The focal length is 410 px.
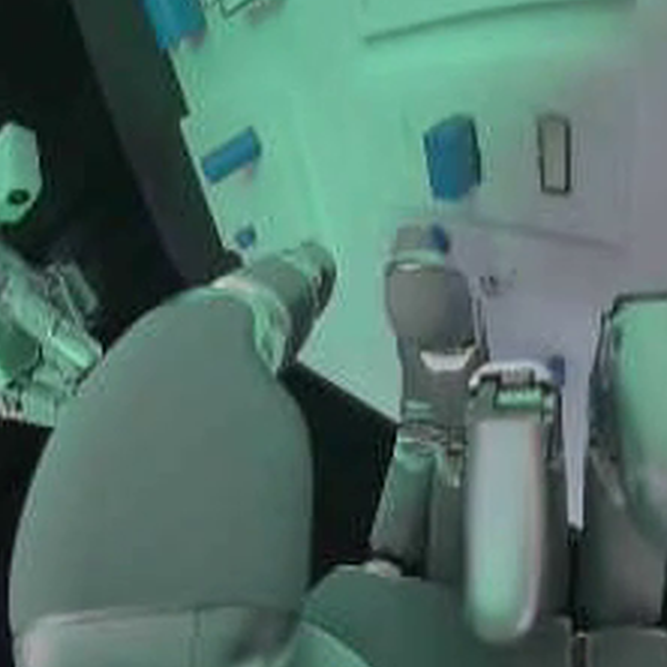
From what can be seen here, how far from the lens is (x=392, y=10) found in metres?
0.138

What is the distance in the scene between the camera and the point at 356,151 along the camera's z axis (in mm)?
195

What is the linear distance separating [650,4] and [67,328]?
0.298 metres

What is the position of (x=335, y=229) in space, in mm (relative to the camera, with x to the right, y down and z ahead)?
(1, -49, 238)

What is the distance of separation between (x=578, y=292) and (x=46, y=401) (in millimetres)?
318

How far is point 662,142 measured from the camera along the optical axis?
3.70 inches

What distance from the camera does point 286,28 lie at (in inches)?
7.46

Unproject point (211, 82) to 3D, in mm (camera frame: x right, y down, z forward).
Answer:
(-88, -143, 265)

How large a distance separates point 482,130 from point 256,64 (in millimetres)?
146

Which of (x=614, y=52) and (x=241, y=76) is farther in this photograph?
(x=241, y=76)

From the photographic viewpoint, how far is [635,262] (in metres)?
0.121

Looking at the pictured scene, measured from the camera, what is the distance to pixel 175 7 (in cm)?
22.0

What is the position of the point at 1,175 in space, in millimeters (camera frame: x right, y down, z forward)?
(-226, -86, 217)

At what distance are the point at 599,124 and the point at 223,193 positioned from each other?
267mm

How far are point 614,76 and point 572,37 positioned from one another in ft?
0.054

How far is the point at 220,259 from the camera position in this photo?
420 millimetres

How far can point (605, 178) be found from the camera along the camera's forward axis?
0.368 ft

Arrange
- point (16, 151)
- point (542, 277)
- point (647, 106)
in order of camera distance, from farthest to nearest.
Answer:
1. point (16, 151)
2. point (542, 277)
3. point (647, 106)

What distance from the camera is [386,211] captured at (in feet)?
0.667

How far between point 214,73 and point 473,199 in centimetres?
20.0

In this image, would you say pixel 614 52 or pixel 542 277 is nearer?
pixel 614 52

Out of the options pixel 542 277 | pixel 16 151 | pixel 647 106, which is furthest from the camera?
pixel 16 151

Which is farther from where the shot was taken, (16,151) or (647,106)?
(16,151)
